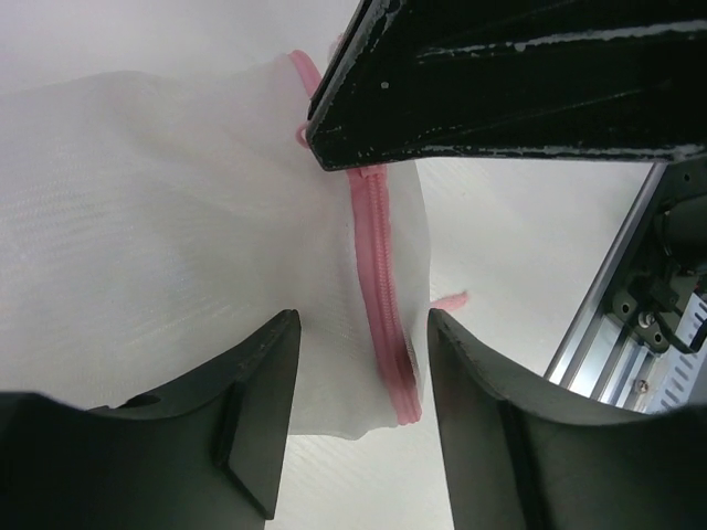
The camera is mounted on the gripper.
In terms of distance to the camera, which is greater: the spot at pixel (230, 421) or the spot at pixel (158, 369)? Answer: The spot at pixel (158, 369)
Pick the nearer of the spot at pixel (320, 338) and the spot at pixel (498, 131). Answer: The spot at pixel (498, 131)
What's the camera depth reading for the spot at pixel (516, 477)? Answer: About 63 millimetres
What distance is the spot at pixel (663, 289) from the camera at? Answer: About 345 millimetres
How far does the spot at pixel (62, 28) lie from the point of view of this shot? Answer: About 233 millimetres
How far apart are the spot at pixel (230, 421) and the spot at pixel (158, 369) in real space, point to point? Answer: About 182 millimetres
